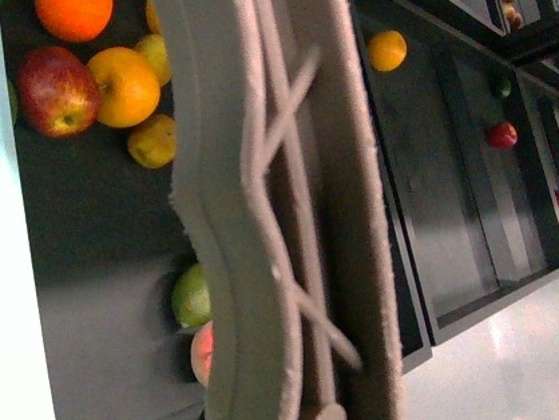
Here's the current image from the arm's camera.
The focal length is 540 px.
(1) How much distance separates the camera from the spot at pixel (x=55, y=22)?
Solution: Estimated at 20.0 inches.
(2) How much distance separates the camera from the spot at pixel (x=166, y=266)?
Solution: Estimated at 22.8 inches.
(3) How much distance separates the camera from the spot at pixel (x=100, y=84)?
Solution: Estimated at 20.5 inches.
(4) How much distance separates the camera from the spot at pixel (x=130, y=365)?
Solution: Estimated at 20.0 inches.
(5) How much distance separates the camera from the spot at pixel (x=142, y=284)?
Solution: Estimated at 21.6 inches.
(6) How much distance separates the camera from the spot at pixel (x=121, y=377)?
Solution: Estimated at 19.6 inches.
